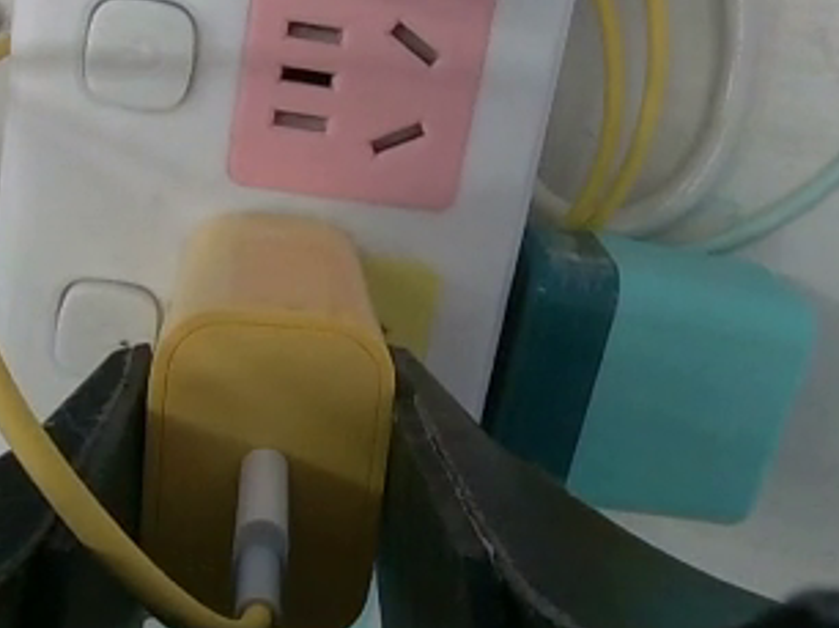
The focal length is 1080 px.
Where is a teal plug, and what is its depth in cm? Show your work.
Location: (651, 366)
Opposite edges: (502, 349), (789, 407)
Span in the image = √((789 − 502)² + (407 − 349)²) = 293 px
True span ≈ 4.5 cm
Depth = focal length × true span / span in the image = 1080 × 4.5 / 293 = 16.6 cm
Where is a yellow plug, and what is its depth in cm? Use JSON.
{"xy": [272, 360], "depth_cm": 11.8}
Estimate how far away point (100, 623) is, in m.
0.10
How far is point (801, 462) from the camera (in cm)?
18.9
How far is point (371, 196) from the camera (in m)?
0.15
